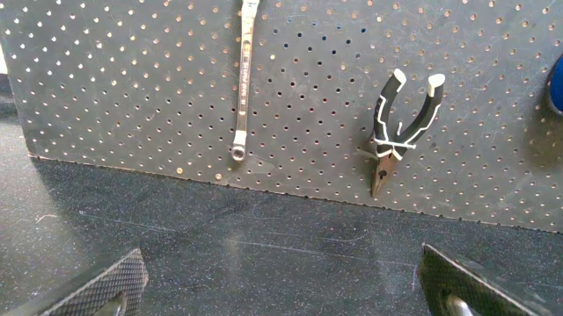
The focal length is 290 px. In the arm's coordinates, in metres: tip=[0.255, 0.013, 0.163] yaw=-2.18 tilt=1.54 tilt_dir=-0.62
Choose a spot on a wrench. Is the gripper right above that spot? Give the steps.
Wrench: pixel (244, 80)
Spot straight below the gripper: below the picture
Gap right in the picture ≈ -0.050 m
Gap up in the picture ≈ 0.248 m
Picture right, in the arm's axes = (cos(yaw), sin(yaw)) = (cos(-2.18), sin(-2.18)) = (-0.572, -0.820)
Picture up, in the arm's axes = (-sin(yaw), cos(yaw)) = (0.820, -0.572)
Move = gap right · picture right + gap up · picture up = -0.050 · (-0.572, -0.820) + 0.248 · (0.820, -0.572) = (0.232, -0.101) m
Target = tip + move = (0.255, 0.013) + (0.232, -0.101) = (0.487, -0.088) m
Length of the move = √(0.232² + (-0.101)²) = 0.253 m
Lined up (within 0.02 m)? 0.253 ≥ 0.02, so no
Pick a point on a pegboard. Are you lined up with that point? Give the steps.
Pegboard: pixel (133, 88)
Spot straight below the gripper: below the picture
Gap right in the picture ≈ -0.180 m
Gap up in the picture ≈ 0.255 m
Picture right, in the arm's axes = (cos(yaw), sin(yaw)) = (cos(-2.18), sin(-2.18)) = (-0.572, -0.820)
Picture up, in the arm's axes = (-sin(yaw), cos(yaw)) = (0.820, -0.572)
Move = gap right · picture right + gap up · picture up = -0.180 · (-0.572, -0.820) + 0.255 · (0.820, -0.572) = (0.312, 0.002) m
Target = tip + move = (0.255, 0.013) + (0.312, 0.002) = (0.567, 0.015) m
Length of the move = √(0.312² + 0.002²) = 0.312 m
Lined up (within 0.02 m)? 0.312 ≥ 0.02, so no
